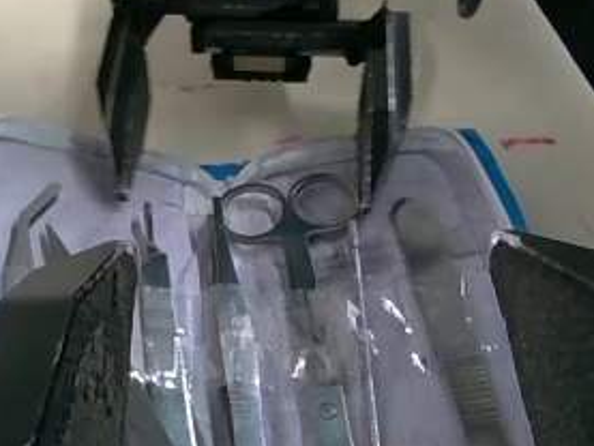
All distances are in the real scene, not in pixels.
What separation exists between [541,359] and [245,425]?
0.13 metres

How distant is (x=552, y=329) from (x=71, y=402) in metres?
0.05

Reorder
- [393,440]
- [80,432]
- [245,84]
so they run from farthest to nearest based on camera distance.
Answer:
[245,84] > [393,440] > [80,432]

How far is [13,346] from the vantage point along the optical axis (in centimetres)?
6.9

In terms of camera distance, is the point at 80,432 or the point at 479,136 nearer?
the point at 80,432

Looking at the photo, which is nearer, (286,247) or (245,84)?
(286,247)

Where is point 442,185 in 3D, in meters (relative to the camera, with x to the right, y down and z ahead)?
(0.048, -0.013, 0.284)

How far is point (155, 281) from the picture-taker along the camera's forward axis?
246 millimetres

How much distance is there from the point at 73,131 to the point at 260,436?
0.422 ft

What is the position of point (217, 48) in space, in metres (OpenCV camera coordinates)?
(-0.029, -0.063, 0.299)

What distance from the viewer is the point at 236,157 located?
0.30 meters

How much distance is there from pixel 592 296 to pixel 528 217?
20.8cm

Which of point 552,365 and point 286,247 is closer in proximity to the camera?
point 552,365

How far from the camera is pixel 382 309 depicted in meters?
0.24

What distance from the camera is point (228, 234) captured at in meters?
0.26

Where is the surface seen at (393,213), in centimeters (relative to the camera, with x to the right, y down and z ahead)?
(3.0, -0.3, 27.3)

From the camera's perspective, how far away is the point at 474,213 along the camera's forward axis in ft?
0.90

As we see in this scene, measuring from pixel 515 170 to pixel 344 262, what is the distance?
83 millimetres

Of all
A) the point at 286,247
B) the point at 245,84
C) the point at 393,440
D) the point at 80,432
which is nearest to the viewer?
the point at 80,432

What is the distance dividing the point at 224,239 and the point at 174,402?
0.06 m

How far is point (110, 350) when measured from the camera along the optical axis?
84 millimetres

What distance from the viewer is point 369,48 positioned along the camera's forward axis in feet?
0.94

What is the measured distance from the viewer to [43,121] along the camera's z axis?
0.998ft
